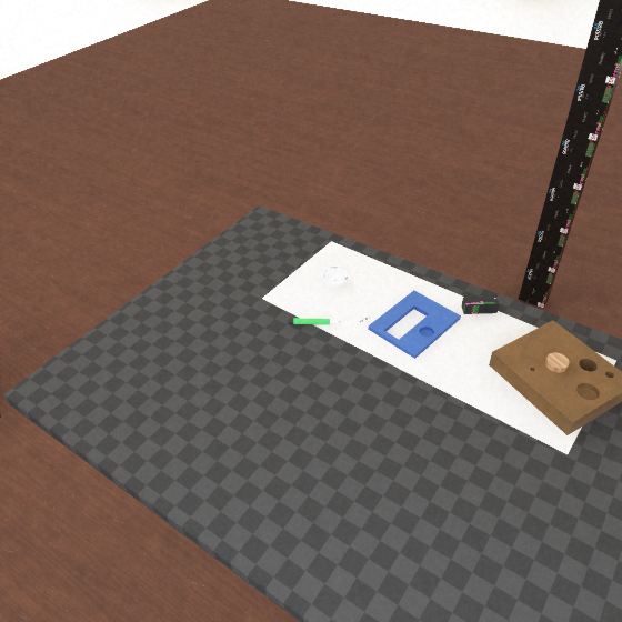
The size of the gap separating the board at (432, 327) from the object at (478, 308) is 1.4 cm.
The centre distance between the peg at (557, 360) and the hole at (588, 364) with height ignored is 5.1 cm.
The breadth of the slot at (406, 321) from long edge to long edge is 3.5 cm.
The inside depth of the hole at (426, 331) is 0.7 cm.
